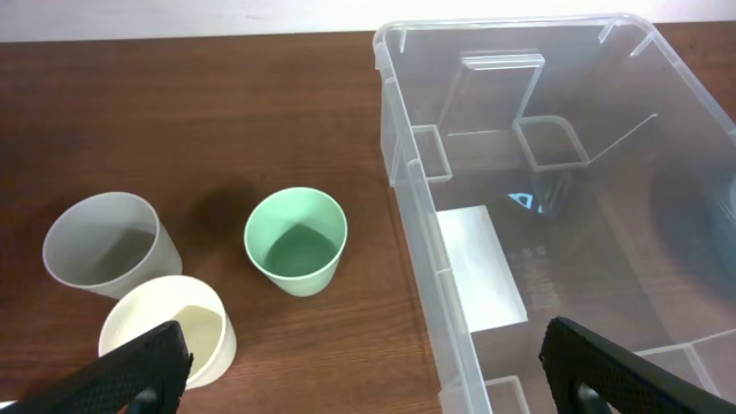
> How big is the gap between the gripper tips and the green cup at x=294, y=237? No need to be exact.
267 millimetres
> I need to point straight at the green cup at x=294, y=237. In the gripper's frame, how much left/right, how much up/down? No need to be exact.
left: 69 millimetres; down: 108 millimetres
